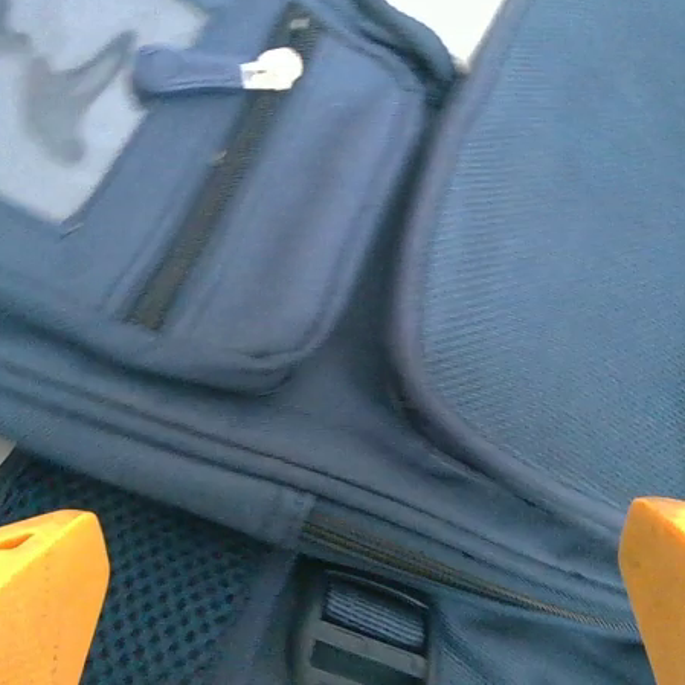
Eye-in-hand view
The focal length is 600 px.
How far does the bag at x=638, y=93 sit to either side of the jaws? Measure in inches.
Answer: right 4.0 inches
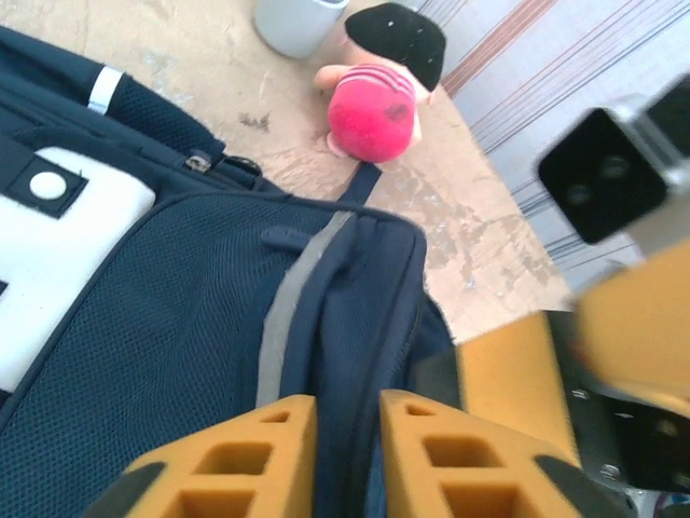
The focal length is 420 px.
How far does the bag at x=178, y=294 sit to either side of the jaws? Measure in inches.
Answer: left 3.0 inches
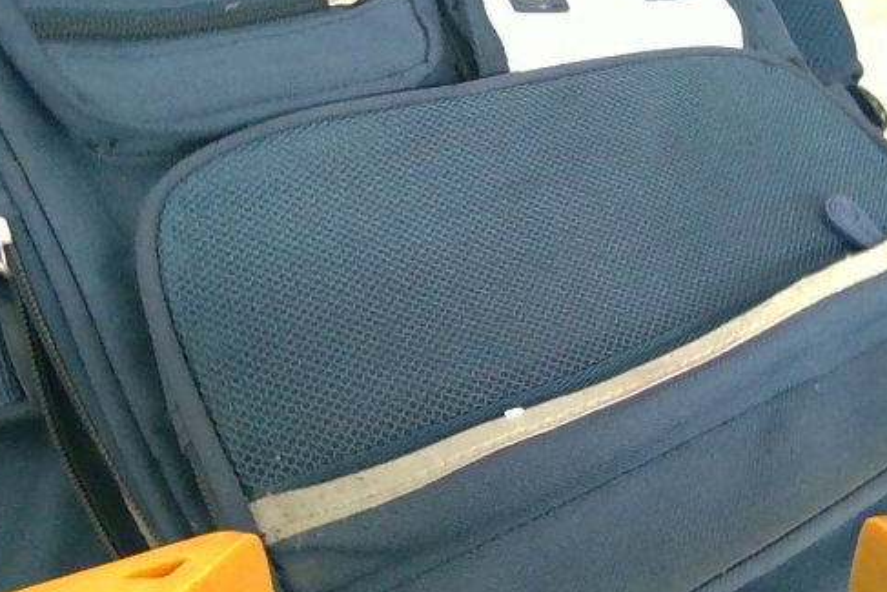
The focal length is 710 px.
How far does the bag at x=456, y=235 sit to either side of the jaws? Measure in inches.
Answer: left 1.1 inches
